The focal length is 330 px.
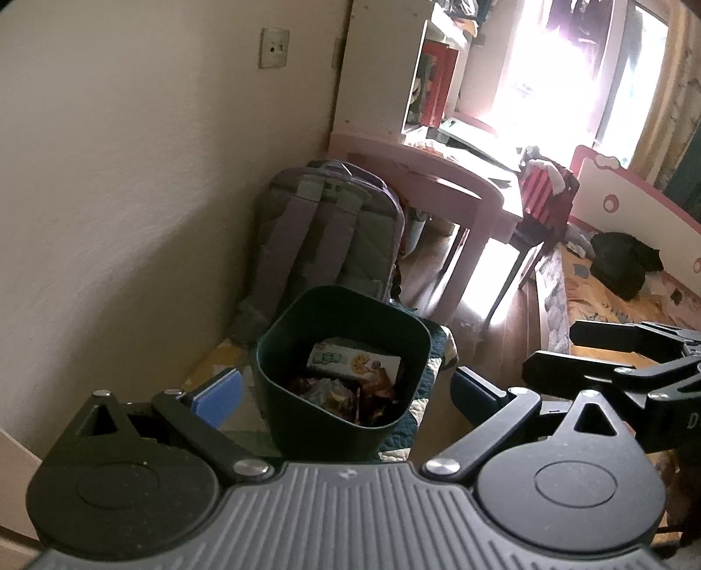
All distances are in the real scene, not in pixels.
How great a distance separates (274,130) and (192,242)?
0.923ft

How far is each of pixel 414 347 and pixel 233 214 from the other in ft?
1.375

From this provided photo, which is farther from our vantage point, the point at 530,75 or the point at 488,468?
the point at 530,75

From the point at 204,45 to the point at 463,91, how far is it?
5.036ft

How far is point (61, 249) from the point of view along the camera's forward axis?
29.6cm

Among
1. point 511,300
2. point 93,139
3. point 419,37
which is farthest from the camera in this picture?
point 511,300

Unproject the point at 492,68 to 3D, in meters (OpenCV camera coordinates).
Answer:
(0.763, -1.187, 1.282)

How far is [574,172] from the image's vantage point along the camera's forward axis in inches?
53.54

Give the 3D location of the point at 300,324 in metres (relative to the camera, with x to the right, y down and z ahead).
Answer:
(-0.071, 0.042, 0.535)

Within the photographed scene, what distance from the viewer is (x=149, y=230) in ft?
1.424

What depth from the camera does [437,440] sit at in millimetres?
1027

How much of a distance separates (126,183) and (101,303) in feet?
0.583

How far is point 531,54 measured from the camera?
120.3 centimetres

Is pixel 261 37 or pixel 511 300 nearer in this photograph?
pixel 261 37

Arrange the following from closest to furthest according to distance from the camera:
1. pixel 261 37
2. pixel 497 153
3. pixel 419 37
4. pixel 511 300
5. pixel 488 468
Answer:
pixel 488 468, pixel 261 37, pixel 419 37, pixel 497 153, pixel 511 300

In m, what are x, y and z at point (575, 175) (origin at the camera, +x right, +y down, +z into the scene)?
(1.232, -0.656, 1.359)

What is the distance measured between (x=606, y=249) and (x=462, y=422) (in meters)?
1.160

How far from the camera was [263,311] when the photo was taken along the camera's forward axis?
27.33 inches

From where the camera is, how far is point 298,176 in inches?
23.45

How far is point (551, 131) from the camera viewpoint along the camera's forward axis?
4.584 ft

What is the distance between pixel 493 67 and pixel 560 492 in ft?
6.186

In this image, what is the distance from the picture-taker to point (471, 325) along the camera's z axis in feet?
4.834

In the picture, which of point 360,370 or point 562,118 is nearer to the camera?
point 360,370
